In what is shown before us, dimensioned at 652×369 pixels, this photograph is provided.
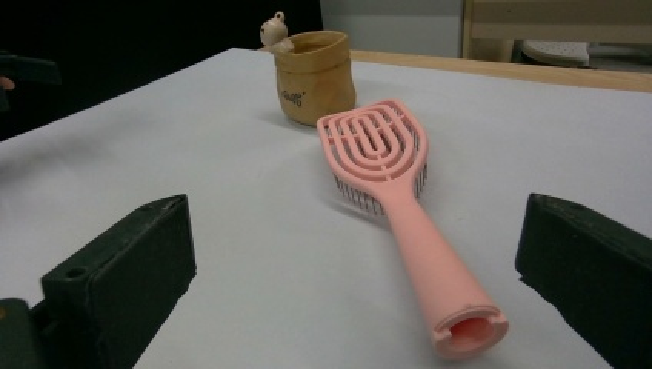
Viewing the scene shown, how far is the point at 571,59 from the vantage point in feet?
5.087

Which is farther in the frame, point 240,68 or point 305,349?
point 240,68

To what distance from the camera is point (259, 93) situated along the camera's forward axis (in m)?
0.456

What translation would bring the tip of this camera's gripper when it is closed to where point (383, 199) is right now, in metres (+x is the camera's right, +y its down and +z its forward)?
(0.027, 0.003, 0.095)

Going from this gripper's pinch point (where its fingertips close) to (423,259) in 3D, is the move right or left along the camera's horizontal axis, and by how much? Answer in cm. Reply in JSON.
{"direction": "right", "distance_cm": 3.8}

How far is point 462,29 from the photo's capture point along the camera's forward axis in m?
1.353

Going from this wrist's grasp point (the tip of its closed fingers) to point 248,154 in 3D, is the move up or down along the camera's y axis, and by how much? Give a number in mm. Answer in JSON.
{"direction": "up", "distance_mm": 36}

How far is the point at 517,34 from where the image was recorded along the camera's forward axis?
4.134 feet

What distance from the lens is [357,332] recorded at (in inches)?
6.57

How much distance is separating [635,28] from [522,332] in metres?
1.360

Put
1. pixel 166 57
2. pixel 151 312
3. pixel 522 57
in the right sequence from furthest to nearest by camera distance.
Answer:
pixel 522 57, pixel 166 57, pixel 151 312

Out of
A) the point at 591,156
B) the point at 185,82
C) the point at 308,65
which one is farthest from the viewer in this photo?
the point at 185,82

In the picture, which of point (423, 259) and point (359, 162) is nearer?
point (423, 259)

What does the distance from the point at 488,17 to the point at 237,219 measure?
4.667 ft

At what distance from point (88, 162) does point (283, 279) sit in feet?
1.036

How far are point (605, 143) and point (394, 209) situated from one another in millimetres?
181

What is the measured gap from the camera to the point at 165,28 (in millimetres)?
1000

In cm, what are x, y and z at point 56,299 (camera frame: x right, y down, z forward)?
(-4.5, 1.9, 5.5)

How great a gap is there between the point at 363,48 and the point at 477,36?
0.485 meters

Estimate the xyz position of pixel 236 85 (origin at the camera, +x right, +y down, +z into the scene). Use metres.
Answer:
(-0.134, -0.148, 0.501)

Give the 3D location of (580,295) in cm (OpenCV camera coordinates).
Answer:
(5.8, 2.5, 7.5)

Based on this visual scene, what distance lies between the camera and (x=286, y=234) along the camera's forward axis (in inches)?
9.09

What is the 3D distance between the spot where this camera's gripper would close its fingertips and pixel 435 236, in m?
0.079

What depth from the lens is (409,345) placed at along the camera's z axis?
15.8cm

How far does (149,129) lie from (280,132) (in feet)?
0.626

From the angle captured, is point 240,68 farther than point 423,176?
Yes

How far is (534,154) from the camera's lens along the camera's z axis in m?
0.252
